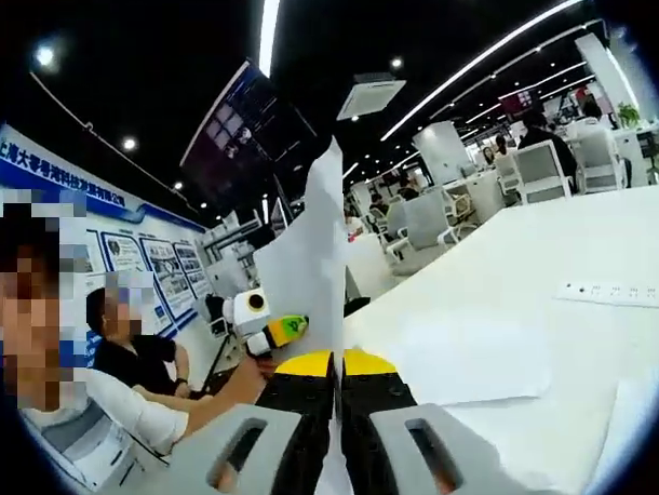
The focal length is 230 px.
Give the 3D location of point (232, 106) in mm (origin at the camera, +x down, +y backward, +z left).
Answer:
(-470, -603, 325)

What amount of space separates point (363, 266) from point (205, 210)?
4.42m

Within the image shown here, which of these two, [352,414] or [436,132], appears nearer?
[352,414]

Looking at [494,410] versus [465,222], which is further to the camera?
[465,222]

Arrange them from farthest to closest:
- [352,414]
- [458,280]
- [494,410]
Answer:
[458,280] > [494,410] > [352,414]

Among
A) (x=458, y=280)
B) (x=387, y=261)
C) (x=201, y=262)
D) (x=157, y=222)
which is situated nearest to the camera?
(x=458, y=280)

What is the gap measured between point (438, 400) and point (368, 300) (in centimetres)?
179.8

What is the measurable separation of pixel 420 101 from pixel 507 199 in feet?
8.38

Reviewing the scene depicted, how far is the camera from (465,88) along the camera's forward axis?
11.832 ft

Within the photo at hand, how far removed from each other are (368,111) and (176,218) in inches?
155.21

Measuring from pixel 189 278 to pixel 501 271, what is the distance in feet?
12.50

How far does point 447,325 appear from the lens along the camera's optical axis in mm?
355

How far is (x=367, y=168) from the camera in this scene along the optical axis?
5155mm

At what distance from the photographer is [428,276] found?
0.61 metres

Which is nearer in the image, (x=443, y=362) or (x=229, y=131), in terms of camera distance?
(x=443, y=362)

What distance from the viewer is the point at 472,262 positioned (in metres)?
0.54

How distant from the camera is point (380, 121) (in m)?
4.65

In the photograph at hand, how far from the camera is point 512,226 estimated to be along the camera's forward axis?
0.58m

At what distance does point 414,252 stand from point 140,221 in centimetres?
334.0

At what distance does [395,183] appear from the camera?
466.9 cm

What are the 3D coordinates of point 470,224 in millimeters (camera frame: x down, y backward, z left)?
(-374, -3112, -2238)

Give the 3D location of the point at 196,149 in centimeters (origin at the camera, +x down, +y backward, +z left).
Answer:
(-40.3, -76.0, 55.3)

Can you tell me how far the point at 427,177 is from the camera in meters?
5.36
